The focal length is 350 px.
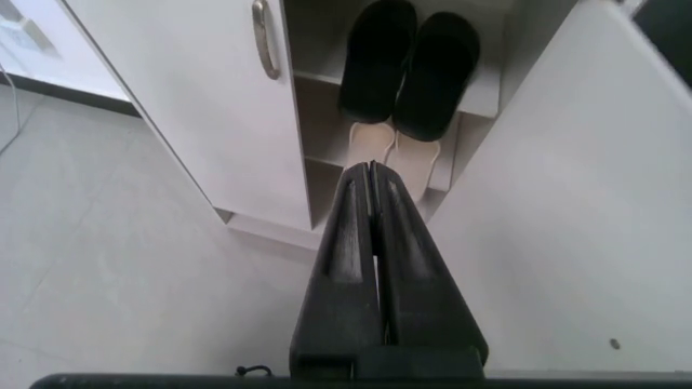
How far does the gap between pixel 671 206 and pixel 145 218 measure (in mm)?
1205

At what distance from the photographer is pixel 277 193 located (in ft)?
2.561

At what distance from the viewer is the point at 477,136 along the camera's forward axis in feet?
1.921

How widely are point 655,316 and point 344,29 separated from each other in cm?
54.0

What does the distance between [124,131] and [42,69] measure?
12.03 inches

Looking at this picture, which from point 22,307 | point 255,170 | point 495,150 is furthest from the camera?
point 22,307

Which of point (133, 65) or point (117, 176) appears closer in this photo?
point (133, 65)

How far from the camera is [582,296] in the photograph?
34.5 cm

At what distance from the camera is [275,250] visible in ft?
3.509

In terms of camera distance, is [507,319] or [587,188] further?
[507,319]

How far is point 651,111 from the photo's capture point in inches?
9.98

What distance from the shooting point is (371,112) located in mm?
497

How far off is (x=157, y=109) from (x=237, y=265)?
0.580 meters

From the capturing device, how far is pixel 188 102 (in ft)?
1.816

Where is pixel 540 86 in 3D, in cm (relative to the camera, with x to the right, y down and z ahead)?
(20.4, -10.9, 36.5)

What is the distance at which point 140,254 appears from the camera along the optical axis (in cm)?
106.0

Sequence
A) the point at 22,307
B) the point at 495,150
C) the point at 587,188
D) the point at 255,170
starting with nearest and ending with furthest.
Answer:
the point at 587,188, the point at 495,150, the point at 255,170, the point at 22,307

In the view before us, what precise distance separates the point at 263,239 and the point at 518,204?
2.643ft

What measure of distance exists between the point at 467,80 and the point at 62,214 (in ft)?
4.050

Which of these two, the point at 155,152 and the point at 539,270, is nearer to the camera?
the point at 539,270

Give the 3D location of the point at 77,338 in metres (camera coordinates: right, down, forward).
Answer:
(-0.728, 0.402, 0.968)

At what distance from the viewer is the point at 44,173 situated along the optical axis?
3.801 ft

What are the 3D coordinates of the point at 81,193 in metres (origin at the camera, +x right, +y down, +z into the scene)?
(-0.836, 0.004, 1.131)
